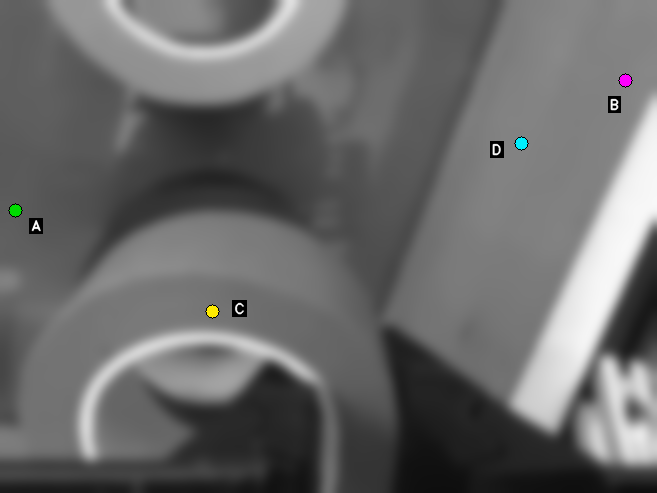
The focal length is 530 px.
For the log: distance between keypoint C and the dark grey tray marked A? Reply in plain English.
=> 88 mm
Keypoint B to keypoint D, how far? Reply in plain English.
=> About 39 mm, straight-line.
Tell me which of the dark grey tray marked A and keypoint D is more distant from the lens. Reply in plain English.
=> Keypoint D is more distant.
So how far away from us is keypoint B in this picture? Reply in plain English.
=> Approximately 171 mm.
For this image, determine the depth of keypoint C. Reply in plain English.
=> 78 mm from the camera.
